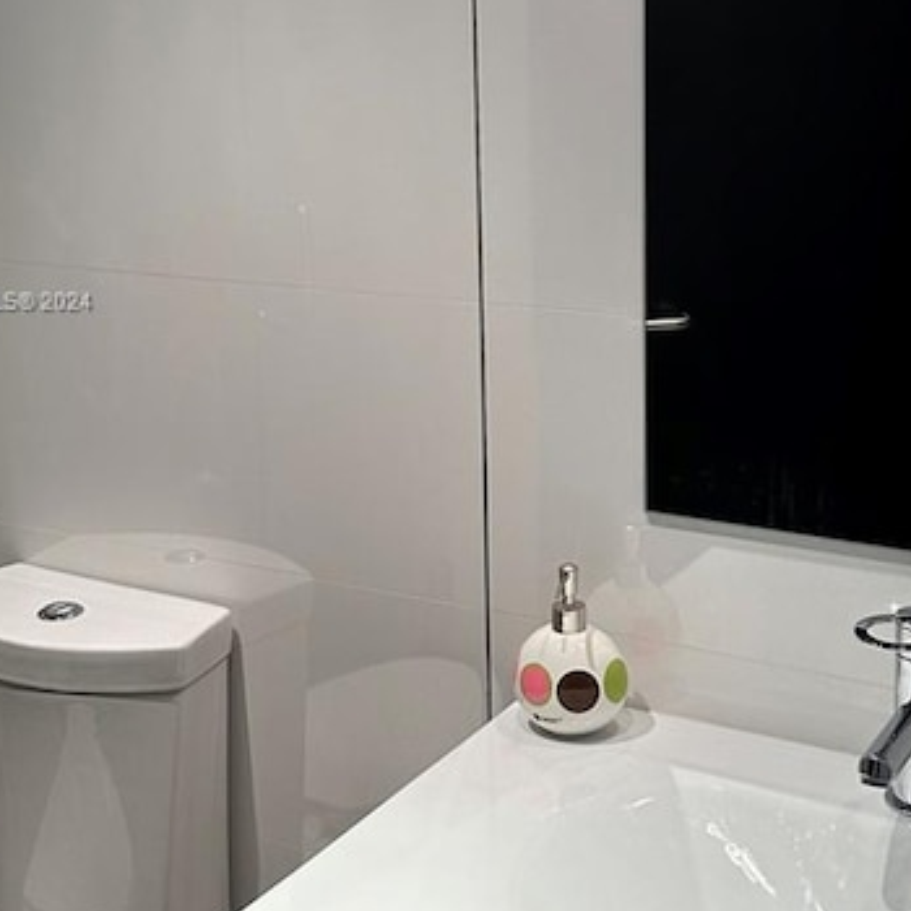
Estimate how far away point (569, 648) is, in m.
1.41
